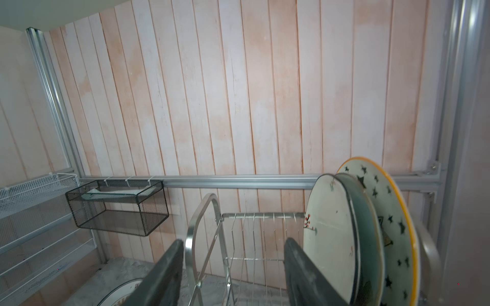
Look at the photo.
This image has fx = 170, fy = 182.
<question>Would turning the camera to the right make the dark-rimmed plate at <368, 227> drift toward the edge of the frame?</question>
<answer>no</answer>
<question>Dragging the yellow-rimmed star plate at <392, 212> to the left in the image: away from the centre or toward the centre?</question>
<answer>toward the centre</answer>
